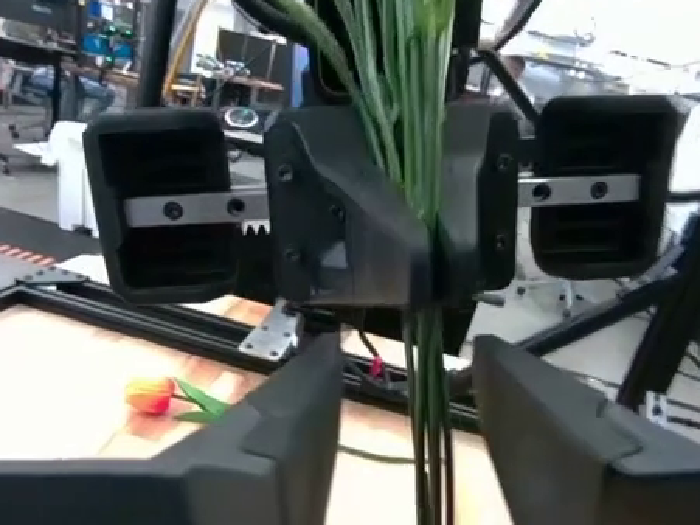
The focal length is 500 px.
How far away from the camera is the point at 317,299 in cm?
15.0

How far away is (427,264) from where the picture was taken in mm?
90

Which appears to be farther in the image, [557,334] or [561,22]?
[561,22]

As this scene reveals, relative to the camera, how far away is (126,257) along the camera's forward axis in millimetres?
165

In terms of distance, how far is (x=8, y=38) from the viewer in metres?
3.546

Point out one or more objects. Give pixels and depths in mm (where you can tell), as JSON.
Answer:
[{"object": "orange blossom", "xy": [151, 393], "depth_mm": 474}, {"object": "black frame rail", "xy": [129, 312]}]

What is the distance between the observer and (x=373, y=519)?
42.1 cm

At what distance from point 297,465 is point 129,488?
0.108ft

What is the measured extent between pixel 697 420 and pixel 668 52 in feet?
8.998

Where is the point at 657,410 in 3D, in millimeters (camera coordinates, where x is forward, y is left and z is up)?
(515, -324, -156)

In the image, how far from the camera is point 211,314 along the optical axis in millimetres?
662

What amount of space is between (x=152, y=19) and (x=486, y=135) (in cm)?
98.0

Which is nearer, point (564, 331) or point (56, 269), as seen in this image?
point (564, 331)

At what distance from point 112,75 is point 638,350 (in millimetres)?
4635

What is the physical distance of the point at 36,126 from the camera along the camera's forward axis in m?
4.560

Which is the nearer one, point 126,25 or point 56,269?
point 56,269

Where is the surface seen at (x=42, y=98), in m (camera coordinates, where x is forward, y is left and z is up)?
(4.728, 2.855, 1.522)

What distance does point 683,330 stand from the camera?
0.493 metres
